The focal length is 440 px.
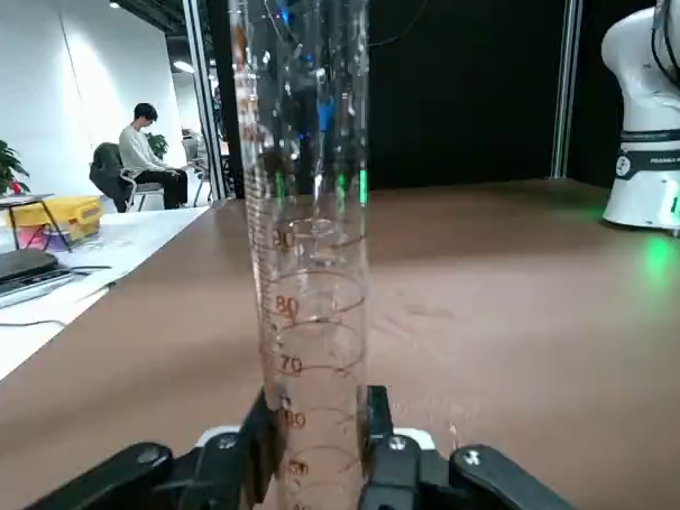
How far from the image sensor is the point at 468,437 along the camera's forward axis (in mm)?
334

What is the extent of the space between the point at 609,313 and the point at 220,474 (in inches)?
21.51

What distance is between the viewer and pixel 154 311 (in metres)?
0.624

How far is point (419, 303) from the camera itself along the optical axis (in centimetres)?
58.1

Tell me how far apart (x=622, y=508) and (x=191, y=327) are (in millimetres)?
478

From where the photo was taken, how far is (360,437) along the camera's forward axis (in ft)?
0.409

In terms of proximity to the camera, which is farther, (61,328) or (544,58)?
(544,58)

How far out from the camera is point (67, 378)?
463mm

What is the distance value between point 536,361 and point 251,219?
16.06 inches

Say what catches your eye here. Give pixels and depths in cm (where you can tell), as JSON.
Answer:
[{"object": "graduated cylinder", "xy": [315, 362], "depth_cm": 11.1}, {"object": "seated person", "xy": [149, 153]}]

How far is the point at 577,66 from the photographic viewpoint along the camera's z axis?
1.372 meters

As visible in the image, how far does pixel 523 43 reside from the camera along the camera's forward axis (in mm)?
1376

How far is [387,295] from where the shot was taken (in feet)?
2.014

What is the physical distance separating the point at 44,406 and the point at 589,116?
4.944 feet

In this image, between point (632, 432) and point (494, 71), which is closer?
point (632, 432)

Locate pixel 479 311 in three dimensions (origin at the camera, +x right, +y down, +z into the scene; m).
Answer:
(0.177, 0.071, 0.545)

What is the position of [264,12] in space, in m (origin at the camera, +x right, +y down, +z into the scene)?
(-0.015, -0.048, 0.088)

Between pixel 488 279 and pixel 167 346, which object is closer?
pixel 167 346
